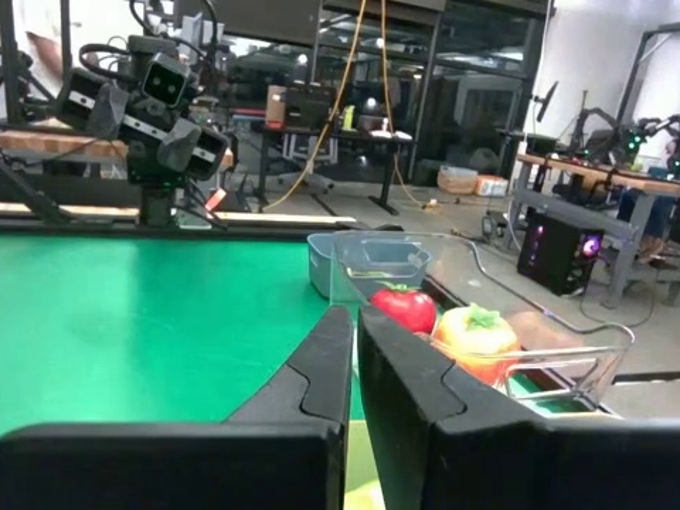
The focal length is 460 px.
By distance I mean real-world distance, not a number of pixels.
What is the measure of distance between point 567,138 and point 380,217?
1638 millimetres

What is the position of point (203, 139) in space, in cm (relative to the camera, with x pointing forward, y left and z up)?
(55.2, 16.7, 14.0)

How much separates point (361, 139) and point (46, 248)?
3139 millimetres

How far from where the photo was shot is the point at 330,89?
3461mm

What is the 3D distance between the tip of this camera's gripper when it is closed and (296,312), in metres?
0.43

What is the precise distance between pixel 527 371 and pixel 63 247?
60.8cm

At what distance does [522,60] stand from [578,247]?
2.90 metres

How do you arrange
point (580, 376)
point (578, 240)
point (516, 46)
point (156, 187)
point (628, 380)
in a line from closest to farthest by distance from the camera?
point (580, 376), point (156, 187), point (628, 380), point (578, 240), point (516, 46)

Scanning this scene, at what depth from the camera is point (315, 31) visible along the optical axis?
3.63 metres

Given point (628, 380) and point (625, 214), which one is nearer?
point (628, 380)

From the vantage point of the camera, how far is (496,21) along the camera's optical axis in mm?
4761

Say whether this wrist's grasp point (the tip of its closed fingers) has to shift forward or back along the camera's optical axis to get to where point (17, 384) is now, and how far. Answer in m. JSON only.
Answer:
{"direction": "forward", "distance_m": 0.239}

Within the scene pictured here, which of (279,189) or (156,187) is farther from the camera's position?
(279,189)

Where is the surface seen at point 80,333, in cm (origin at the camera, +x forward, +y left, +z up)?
(42.9, 25.0, -7.5)

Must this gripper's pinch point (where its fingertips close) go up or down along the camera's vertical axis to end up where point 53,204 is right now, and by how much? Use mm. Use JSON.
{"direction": "up", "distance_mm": 92}

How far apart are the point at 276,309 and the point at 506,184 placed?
16.741 ft

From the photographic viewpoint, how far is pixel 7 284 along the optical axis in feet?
1.64

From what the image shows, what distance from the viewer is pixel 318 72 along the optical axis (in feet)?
13.04

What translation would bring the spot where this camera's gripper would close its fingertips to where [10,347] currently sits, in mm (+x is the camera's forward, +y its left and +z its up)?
(282, 297, -64)

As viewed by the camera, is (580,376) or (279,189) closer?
(580,376)

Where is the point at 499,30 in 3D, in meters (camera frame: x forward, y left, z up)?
(4.797, -1.640, 2.319)

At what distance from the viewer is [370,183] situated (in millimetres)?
4685

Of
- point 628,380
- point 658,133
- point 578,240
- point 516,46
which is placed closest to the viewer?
point 628,380

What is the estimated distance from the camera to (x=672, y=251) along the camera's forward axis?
342.4cm

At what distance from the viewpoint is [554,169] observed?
3281 millimetres

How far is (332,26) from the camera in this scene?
3899 millimetres

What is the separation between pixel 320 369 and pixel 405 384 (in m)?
0.01
